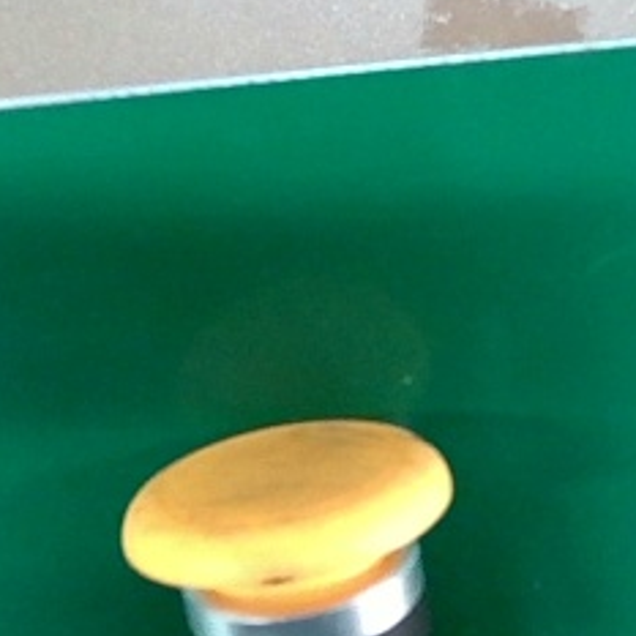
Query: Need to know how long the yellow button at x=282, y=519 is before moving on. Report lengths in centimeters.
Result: About 3.9 cm.
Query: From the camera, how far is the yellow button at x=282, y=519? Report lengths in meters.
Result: 0.120 m from the camera.
